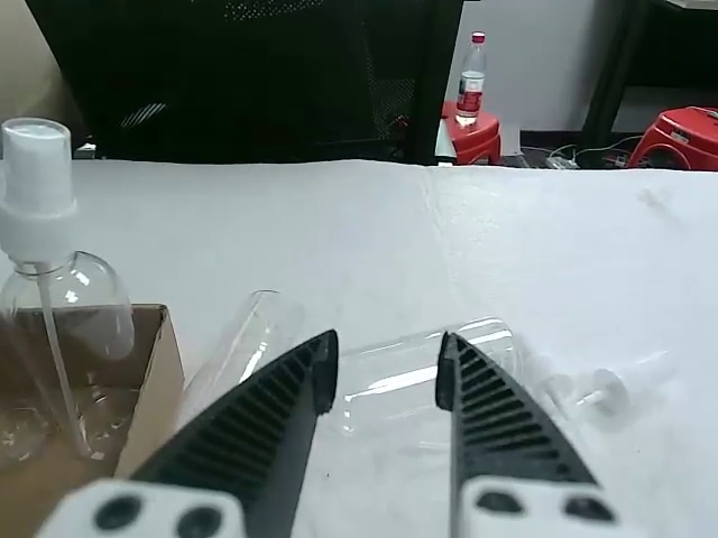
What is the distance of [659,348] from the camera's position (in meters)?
0.291

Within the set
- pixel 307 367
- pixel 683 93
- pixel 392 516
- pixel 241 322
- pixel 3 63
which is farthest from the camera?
pixel 683 93

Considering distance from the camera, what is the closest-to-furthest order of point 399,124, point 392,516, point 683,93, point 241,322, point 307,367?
1. point 307,367
2. point 392,516
3. point 241,322
4. point 399,124
5. point 683,93

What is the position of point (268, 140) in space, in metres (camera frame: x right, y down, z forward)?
(-0.114, -0.147, 0.577)

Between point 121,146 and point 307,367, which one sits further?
point 121,146

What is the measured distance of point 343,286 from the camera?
12.67 inches

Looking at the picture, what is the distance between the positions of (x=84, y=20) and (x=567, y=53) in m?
1.597

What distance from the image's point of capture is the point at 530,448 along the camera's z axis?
9.0 cm

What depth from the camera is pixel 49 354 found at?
0.191 meters

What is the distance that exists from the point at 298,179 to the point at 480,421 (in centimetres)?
35.1

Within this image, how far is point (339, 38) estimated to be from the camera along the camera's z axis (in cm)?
50.4

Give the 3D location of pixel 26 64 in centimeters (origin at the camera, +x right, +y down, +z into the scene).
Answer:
(-77.9, -46.7, 114.5)

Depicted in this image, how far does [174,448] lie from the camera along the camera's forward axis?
8.9 centimetres

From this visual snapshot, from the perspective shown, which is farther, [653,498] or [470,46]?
[470,46]

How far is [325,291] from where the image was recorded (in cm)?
31.6

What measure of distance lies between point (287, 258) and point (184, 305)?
0.074m

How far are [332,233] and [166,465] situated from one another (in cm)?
28.9

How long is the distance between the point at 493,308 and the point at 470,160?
1029 mm

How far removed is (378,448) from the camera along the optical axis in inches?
9.20

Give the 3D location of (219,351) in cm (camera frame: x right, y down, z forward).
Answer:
(-8.1, 4.5, 27.6)

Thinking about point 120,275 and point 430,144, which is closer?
point 120,275

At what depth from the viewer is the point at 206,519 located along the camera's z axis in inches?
2.66
